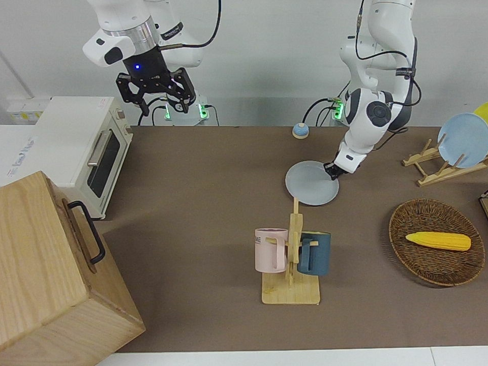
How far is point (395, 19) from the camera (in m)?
0.797
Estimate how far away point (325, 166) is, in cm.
101.4
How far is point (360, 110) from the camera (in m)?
0.830
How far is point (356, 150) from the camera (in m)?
0.881
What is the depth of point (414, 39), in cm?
83.2
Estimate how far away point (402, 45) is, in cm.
82.8
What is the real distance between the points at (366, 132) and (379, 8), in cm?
32.3
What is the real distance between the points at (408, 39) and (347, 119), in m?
0.253
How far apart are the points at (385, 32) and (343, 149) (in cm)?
32.3
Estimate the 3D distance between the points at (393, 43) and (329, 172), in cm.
41.4
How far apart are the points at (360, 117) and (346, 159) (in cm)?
13.4
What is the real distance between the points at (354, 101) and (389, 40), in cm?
17.9
